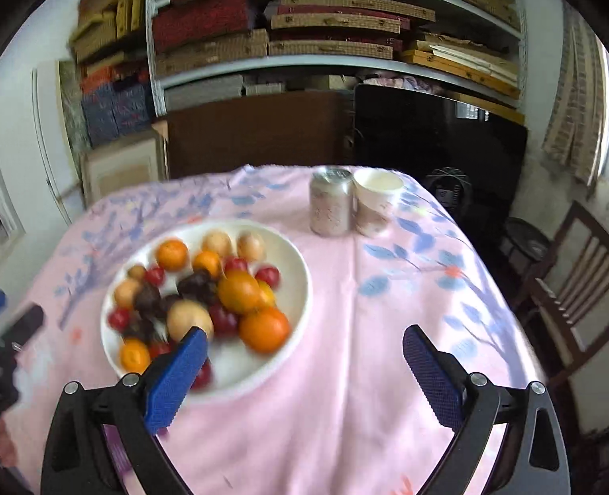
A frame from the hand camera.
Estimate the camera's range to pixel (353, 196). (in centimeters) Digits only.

34.0

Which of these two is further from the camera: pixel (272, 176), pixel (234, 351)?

pixel (272, 176)

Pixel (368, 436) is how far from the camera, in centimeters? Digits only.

15.6

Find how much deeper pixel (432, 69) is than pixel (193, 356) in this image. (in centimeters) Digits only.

70.2

